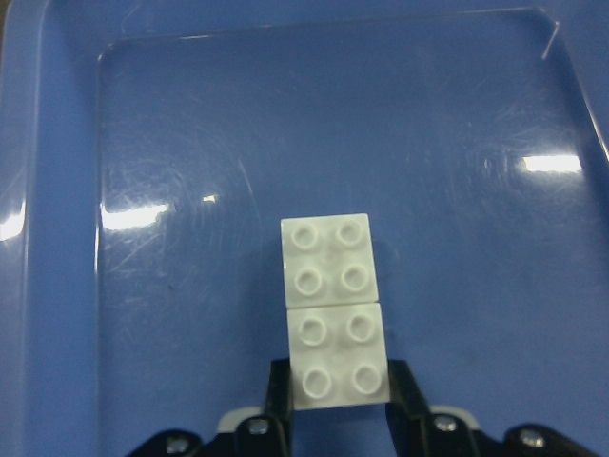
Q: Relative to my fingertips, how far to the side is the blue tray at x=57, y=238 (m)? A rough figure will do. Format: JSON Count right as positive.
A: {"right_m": -0.10}
